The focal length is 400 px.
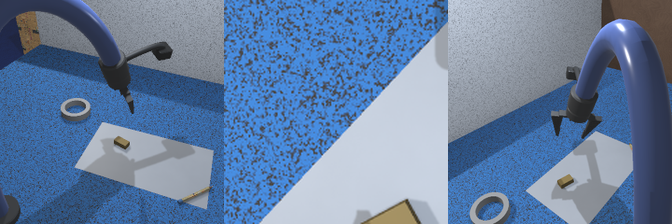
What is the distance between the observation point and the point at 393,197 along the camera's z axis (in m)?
0.311

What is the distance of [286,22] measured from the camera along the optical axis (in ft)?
1.123

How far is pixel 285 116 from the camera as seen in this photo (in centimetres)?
33.9

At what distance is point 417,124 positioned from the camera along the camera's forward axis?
1.012ft

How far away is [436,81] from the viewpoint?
12.06 inches

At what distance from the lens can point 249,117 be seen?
13.68 inches

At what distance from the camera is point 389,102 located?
31.5cm
